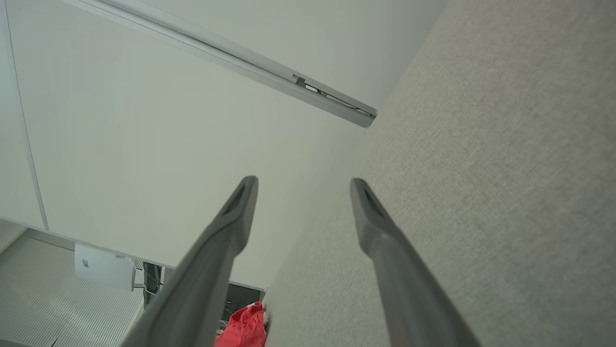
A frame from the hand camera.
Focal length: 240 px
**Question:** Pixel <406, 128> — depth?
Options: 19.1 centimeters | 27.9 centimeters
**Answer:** 27.9 centimeters

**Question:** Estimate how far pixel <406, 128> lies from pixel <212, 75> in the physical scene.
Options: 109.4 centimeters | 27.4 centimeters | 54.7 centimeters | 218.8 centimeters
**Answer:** 54.7 centimeters

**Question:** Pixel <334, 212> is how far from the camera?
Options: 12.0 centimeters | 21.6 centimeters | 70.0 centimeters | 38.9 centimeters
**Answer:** 38.9 centimeters

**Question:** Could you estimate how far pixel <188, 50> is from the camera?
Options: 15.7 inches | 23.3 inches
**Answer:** 23.3 inches

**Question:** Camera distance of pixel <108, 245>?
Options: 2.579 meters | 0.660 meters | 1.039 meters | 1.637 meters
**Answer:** 1.039 meters

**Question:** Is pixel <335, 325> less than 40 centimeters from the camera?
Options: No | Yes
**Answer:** Yes

